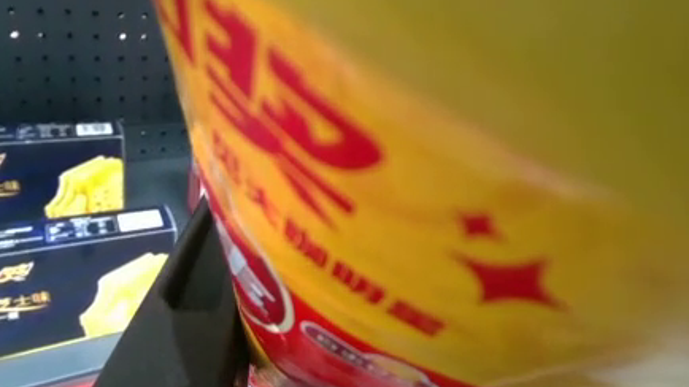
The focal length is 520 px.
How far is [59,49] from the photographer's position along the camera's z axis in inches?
19.55

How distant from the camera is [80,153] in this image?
1.507 ft

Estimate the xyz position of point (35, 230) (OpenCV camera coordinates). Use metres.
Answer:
(-0.213, 0.026, 0.356)

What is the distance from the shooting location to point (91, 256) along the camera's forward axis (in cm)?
36.8

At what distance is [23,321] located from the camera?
0.371 metres

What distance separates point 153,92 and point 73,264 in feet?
0.848

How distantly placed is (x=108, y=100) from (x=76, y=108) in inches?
1.27

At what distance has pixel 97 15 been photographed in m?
0.494

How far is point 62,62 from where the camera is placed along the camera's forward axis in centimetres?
50.4

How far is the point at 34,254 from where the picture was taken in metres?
0.346

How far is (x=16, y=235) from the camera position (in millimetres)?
350

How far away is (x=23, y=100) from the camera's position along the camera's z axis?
50.7 centimetres

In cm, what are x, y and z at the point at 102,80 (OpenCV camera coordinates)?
(-25.3, -11.8, 53.3)

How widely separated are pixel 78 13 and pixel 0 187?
17.8 cm

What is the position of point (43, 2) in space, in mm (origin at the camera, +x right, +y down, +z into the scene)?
(-278, -176, 466)
